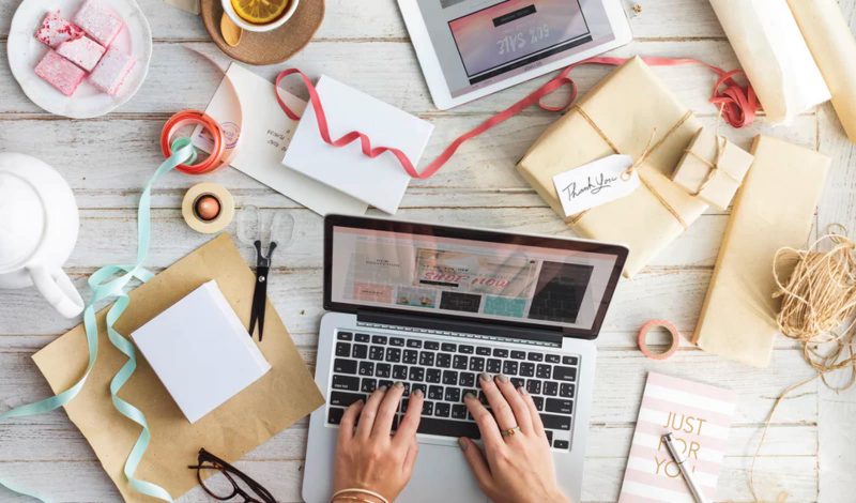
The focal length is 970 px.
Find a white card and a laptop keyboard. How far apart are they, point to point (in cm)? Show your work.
White card: at (271, 142), depth ≈ 109.6 cm
Laptop keyboard: at (452, 380), depth ≈ 108.8 cm
Difference across the image ≈ 33.5 cm
Depth difference = 109.6 - 108.8 = 0.8 cm
Total distance = √(difference across the image² + depth difference²) = √(33.5² + 0.8²) = 33.5 cm
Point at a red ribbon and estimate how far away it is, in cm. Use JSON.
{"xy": [725, 100], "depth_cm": 109.2}
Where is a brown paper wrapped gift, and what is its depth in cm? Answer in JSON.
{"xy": [755, 249], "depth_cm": 110.2}
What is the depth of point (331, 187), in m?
1.09
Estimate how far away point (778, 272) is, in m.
1.10
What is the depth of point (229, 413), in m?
1.10
